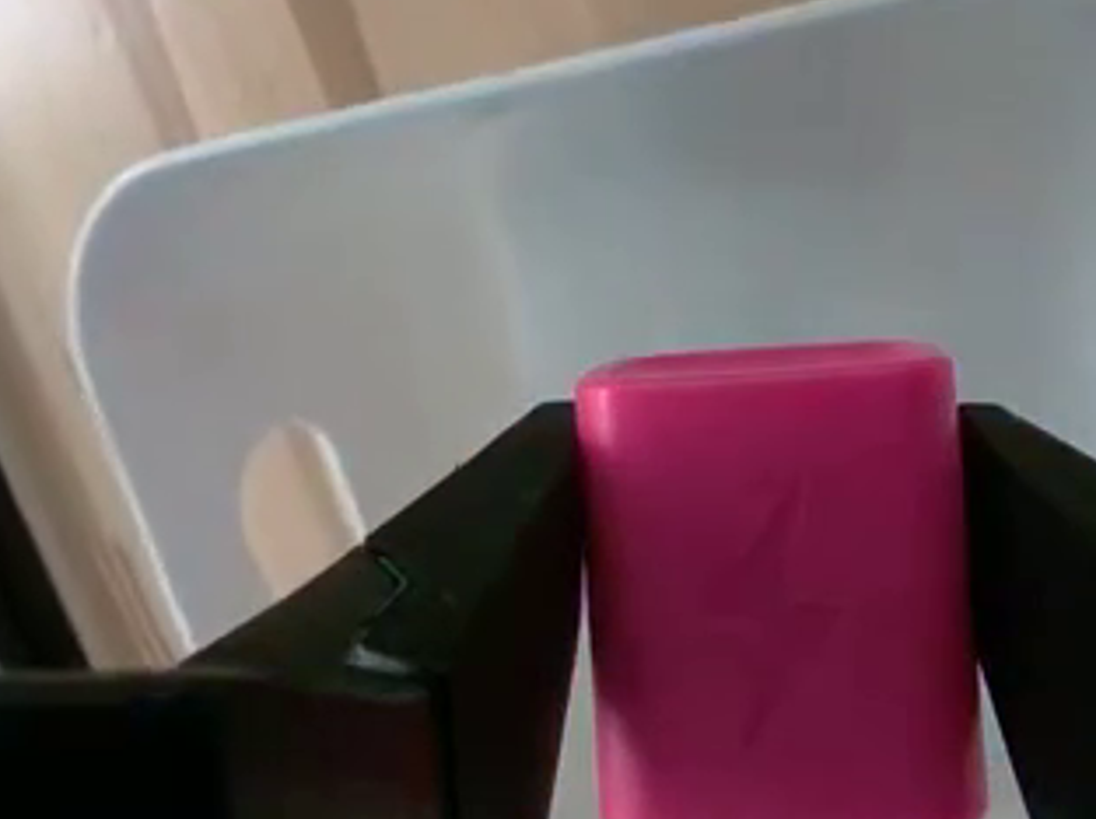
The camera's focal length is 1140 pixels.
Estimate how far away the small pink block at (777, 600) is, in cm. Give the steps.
Real size ≈ 3.1 cm
Edges: (589, 613), (967, 588)
Size in the image = √((967 − 589)² + (613 − 588)²) = 379 px
Distance from the camera = focal length × real size ÷ size in the image = 1140 × 3.1 ÷ 379 = 9.3 cm
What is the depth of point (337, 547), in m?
0.244
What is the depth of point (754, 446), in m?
0.091
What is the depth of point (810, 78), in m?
0.169
